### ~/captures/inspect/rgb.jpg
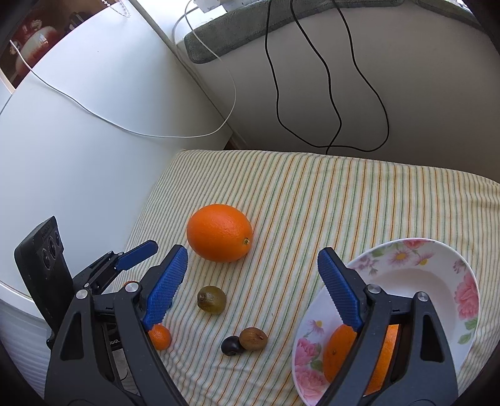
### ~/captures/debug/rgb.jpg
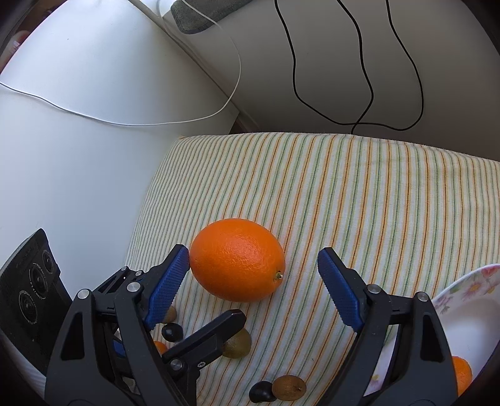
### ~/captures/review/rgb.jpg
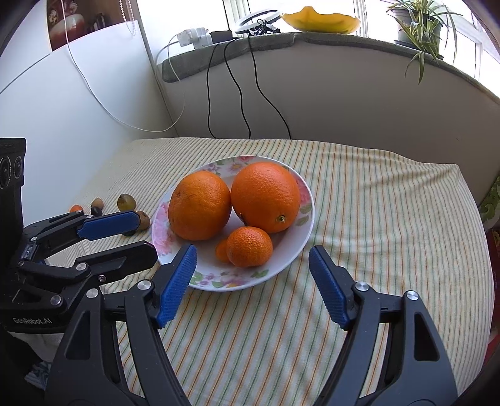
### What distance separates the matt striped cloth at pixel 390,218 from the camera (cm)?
It's roughly 18.5 centimetres from the lens.

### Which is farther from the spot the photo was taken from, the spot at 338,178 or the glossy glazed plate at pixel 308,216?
My answer is the spot at 338,178.

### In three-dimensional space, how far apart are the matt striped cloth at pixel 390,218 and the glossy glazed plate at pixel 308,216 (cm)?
My estimate is 11.3 centimetres.

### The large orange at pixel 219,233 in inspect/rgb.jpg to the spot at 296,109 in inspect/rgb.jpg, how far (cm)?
Roughly 29.2 centimetres in a straight line.

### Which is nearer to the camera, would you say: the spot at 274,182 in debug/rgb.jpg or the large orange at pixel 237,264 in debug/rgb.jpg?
The large orange at pixel 237,264 in debug/rgb.jpg is closer.

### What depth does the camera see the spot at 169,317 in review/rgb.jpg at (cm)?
Somewhere near 6.6 centimetres.

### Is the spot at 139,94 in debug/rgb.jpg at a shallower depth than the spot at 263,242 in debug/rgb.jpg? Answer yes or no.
No.

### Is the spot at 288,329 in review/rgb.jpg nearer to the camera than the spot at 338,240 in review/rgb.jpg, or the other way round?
The spot at 288,329 in review/rgb.jpg is nearer the lens.

